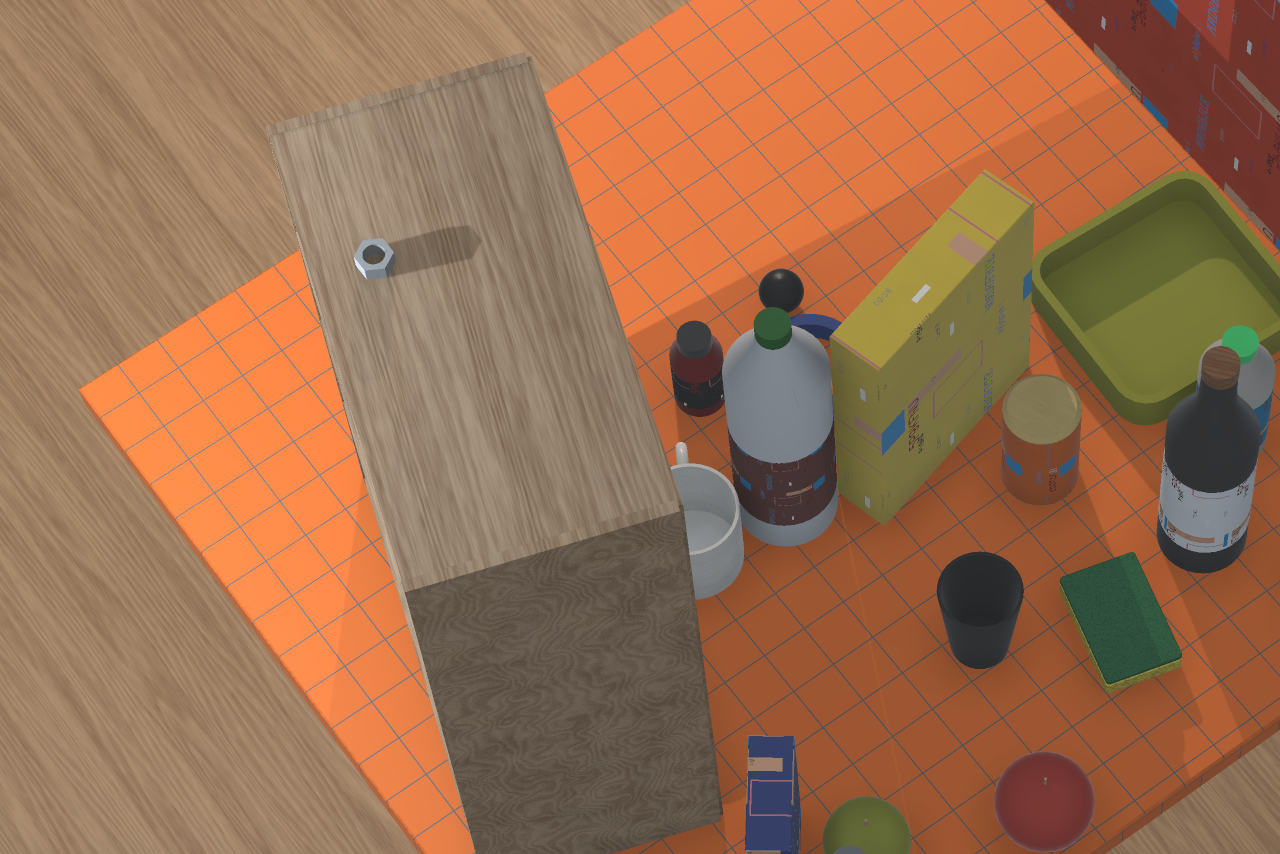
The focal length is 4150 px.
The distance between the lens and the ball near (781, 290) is 11.9 ft.
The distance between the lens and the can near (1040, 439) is 11.3 ft.
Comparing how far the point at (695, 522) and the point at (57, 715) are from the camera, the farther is the point at (57, 715).
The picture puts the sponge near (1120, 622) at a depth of 11.4 ft.
